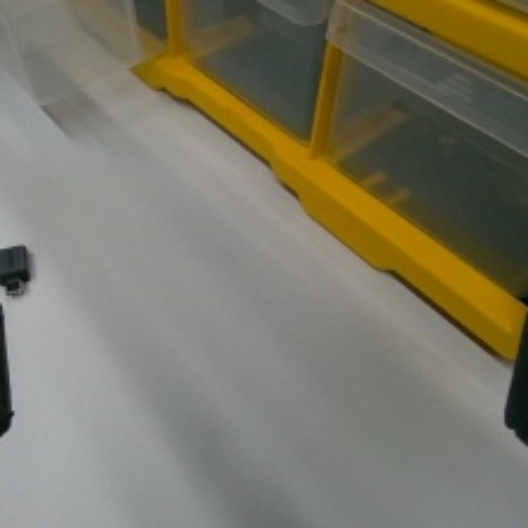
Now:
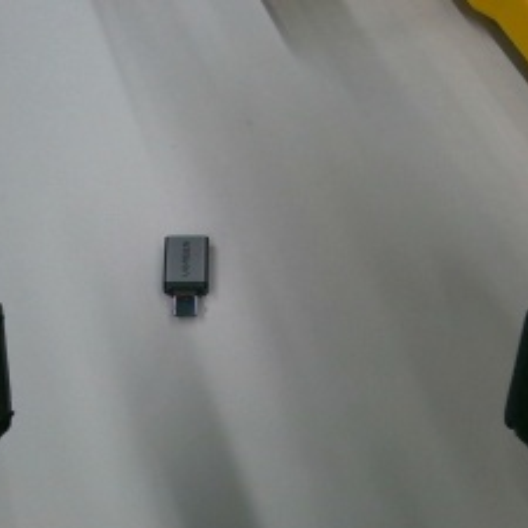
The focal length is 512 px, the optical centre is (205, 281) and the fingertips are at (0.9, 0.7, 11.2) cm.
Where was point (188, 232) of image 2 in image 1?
[11, 245]
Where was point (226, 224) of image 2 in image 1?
[39, 239]
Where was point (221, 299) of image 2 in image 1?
[40, 283]
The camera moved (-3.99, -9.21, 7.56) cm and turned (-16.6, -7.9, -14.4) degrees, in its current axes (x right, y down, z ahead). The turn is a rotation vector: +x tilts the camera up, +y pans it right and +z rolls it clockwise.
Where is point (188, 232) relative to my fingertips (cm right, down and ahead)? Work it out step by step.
Match in image 1: (11, 245)
Lens distortion: small
Corrected for the turn = (11, 245) rotated by (16.6, 7.9, 14.4) degrees = (111, 53)
Parallax in y = 53 − 232 = -179 px
Pixels from centre = 53 − 281 = -228 px
Depth = (focal length × move down − pixels from centre × move ahead) / parallax = (512 × (-9.21) − (-228) × 7.56) / (-179) = (-4715.52 − (-1723.68)) / (-179) = -2991.84 / (-179) = 16.7 cm
Right of the camera = (x − centre x) × depth / focal length = (188 − 205) × 16.7 / 512 = -0.6 cm
Down from the camera = (y − centre y) × depth / focal length = (232 − 281) × 16.7 / 512 = -1.6 cm
Offset = (right, down, depth) − fingertips = (-0.6, -1.6, 16.7) − (0.9, 0.7, 11.2) = (-1.5, -2.3, 5.5) cm
Between the fingers? no
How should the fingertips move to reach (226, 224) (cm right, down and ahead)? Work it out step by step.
Match in image 1: (39, 239)
Lens distortion: small
Corrected for the turn = (39, 239) rotated by (16.6, 7.9, 14.4) degrees = (139, 53)
Parallax in y = 53 − 224 = -171 px
Pixels from centre = 53 − 281 = -228 px
Depth = (focal length × move down − pixels from centre × move ahead) / parallax = (512 × (-9.21) − (-228) × 7.56) / (-171) = (-4715.52 − (-1723.68)) / (-171) = -2991.84 / (-171) = 17.5 cm
Right of the camera = (x − centre x) × depth / focal length = (226 − 205) × 17.5 / 512 = 0.7 cm
Down from the camera = (y − centre y) × depth / focal length = (224 − 281) × 17.5 / 512 = -1.9 cm
Offset = (right, down, depth) − fingertips = (0.7, -1.9, 17.5) − (0.9, 0.7, 11.2) = (-0.2, -2.6, 6.3) cm
Between the fingers? no
